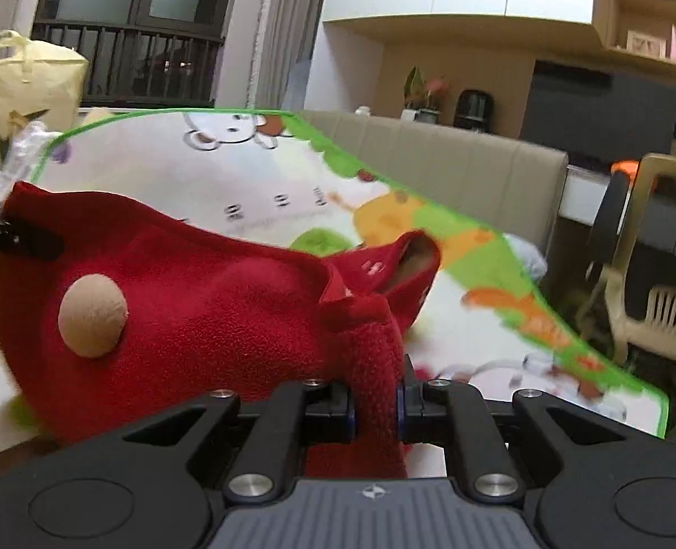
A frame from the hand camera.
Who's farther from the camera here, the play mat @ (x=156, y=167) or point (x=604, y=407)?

the play mat @ (x=156, y=167)

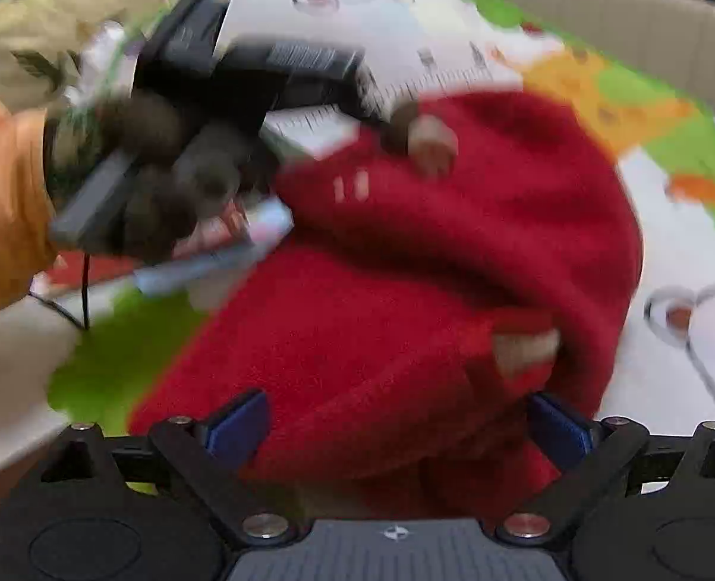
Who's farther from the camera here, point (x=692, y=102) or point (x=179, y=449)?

point (x=692, y=102)

